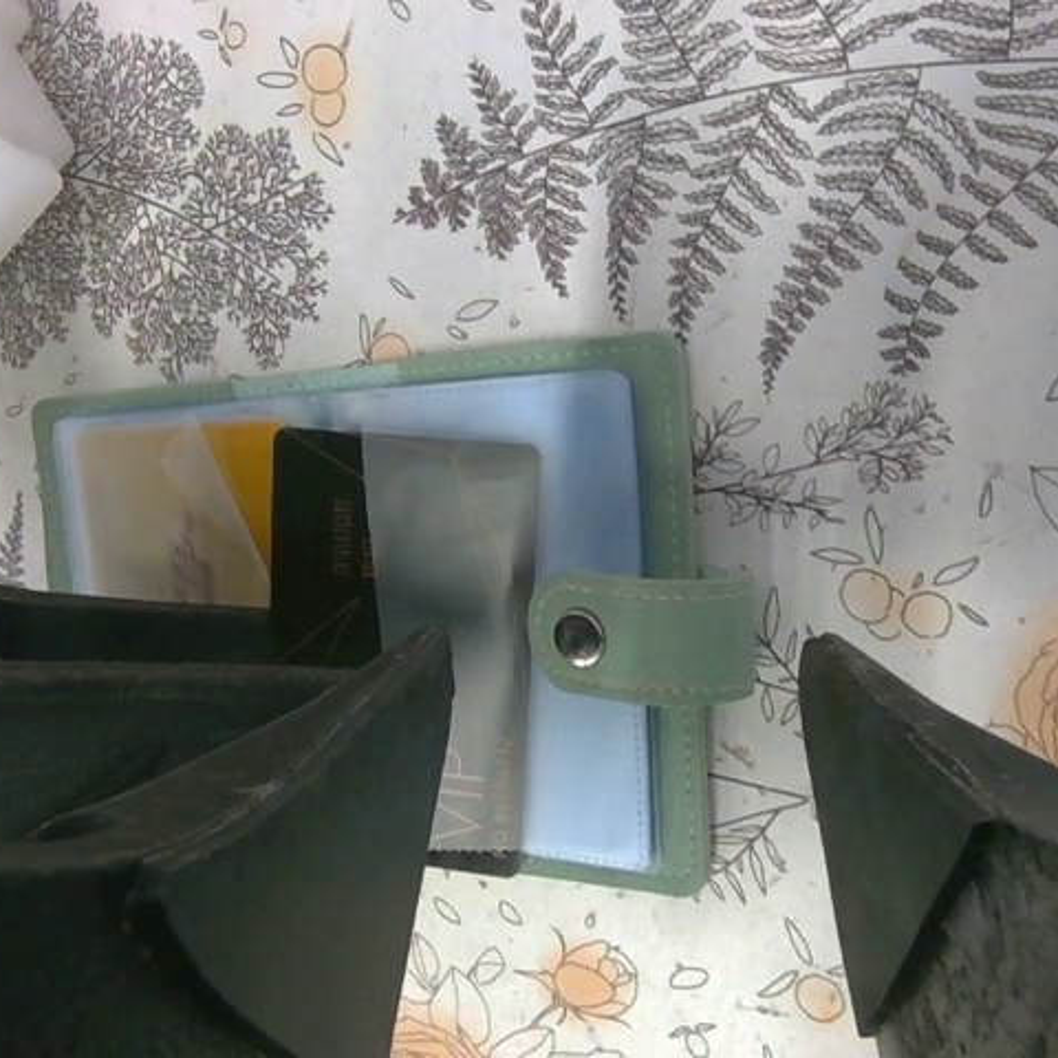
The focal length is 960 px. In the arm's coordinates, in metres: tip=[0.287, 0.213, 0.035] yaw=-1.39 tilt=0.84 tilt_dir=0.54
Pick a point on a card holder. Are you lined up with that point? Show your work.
Card holder: pixel (642, 627)
Where the gripper would land if lowered vertically: (651, 641)
Error right in the picture ≈ -0.002 m
Error up in the picture ≈ 0.002 m
Picture right, in the arm's axes = (cos(yaw), sin(yaw)) = (cos(-1.39), sin(-1.39)) = (0.180, -0.984)
Picture up, in the arm's axes = (-sin(yaw), cos(yaw)) = (0.984, 0.180)
Move = error right · picture right + error up · picture up = -0.002 · (0.180, -0.984) + 0.002 · (0.984, 0.180) = (0.002, 0.002) m
Target = tip + move = (0.287, 0.213) + (0.002, 0.002) = (0.289, 0.215) m
Length of the move = √(0.002² + 0.002²) = 0.003 m
Lined up (within 0.02 m)? 0.003 < 0.02, so yes
